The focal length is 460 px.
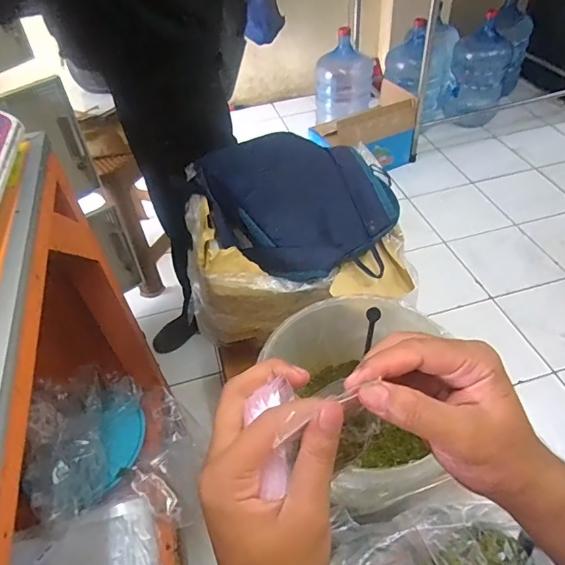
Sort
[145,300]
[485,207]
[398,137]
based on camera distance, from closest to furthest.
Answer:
[145,300]
[485,207]
[398,137]

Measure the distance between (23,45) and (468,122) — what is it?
1.77 metres

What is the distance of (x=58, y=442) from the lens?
0.81m

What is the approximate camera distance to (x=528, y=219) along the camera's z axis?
1.67 m

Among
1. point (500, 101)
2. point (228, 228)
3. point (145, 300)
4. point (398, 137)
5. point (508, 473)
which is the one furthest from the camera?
point (500, 101)

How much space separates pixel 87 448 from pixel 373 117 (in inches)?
60.10

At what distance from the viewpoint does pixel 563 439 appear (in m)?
1.17

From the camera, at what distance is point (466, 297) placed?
144.1 cm

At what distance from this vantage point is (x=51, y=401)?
0.90 m

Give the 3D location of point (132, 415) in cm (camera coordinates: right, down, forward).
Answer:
(-30.0, 26.6, 91.7)

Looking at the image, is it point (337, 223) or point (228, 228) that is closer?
point (337, 223)

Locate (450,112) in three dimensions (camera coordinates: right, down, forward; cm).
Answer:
(77.8, -78.8, 212.7)

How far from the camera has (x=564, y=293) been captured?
1348mm

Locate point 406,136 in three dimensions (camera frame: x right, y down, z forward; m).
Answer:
(0.511, -0.601, 1.894)

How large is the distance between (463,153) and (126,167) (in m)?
1.38

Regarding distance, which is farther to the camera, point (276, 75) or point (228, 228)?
point (276, 75)

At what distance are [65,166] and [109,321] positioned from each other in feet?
1.79

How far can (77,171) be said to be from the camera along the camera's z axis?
3.968 ft

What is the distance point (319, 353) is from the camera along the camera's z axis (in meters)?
0.68

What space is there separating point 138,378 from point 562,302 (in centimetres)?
117.8

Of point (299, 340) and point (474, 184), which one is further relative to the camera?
point (474, 184)

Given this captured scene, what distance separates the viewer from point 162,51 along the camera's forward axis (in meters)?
0.88

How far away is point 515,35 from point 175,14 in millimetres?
2042
